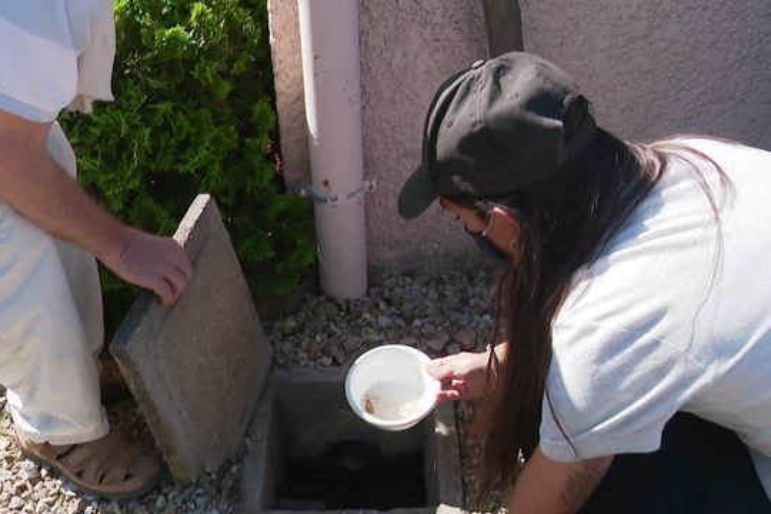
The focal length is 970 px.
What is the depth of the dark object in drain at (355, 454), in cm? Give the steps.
Edges: (324, 455), (379, 455)
Actual size ≈ 18.0 cm
Size in the image = 379 - 324 = 55 px
Depth = focal length * actual size / size in the image = 970 * 18.0 / 55 = 317.5 cm
